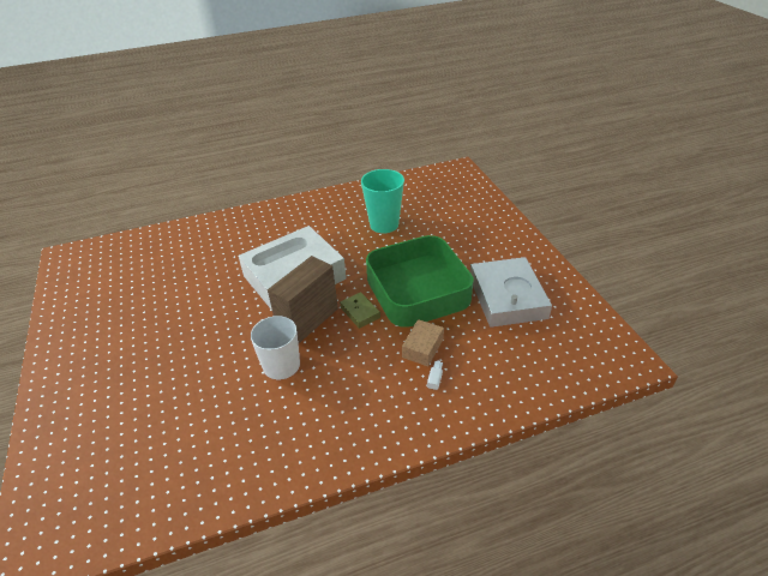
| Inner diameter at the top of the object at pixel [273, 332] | 6.5 cm |
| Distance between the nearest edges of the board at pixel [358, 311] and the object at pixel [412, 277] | 1.1 cm |
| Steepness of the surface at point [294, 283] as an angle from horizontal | 0° |
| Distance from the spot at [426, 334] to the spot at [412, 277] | 16.5 cm |
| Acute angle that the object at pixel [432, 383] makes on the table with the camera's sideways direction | 74° |
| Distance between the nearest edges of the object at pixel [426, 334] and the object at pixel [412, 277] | 1.3 cm |
